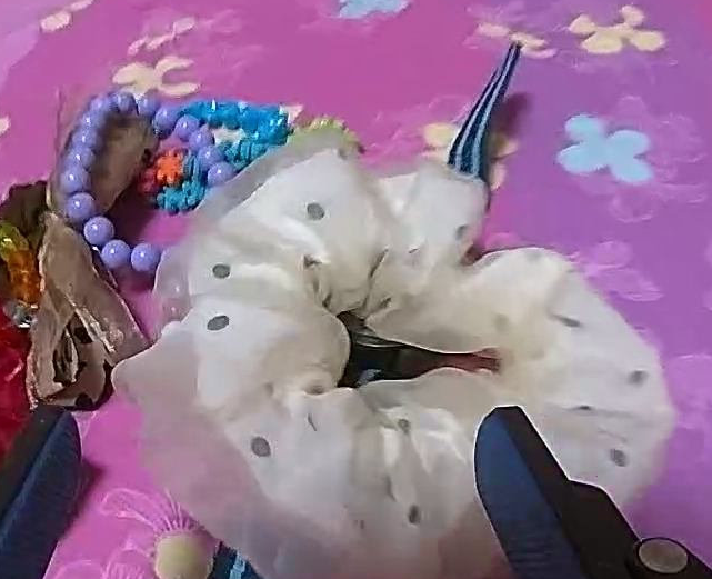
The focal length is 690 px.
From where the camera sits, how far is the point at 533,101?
26.3 cm

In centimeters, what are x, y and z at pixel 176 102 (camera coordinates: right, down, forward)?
(-8.0, -8.4, 29.2)

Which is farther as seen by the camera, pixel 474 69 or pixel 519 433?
pixel 474 69

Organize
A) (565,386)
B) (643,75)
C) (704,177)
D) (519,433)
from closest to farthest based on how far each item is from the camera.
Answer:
(519,433) → (565,386) → (704,177) → (643,75)

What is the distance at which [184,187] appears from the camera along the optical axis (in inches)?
9.28

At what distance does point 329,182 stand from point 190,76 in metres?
0.171

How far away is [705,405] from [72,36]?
36.3 cm

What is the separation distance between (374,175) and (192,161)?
83 mm

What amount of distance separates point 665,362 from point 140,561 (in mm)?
151

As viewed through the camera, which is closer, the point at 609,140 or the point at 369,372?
the point at 369,372

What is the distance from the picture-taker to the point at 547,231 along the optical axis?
21.8 cm

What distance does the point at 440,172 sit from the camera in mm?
175

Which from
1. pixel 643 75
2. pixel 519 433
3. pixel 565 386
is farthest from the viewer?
pixel 643 75

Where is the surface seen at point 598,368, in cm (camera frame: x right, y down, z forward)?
(5.6, 1.9, 15.1)

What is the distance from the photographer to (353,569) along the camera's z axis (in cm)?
11.9

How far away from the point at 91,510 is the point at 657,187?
20.9 cm

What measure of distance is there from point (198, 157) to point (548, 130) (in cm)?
13.1

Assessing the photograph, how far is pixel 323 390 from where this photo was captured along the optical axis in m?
0.130

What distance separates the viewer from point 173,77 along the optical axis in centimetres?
30.6

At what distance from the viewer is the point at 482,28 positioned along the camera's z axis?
305 millimetres

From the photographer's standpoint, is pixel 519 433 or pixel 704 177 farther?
pixel 704 177

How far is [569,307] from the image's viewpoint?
15.6cm

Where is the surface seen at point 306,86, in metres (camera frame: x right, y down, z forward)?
(-0.021, -0.088, 0.286)
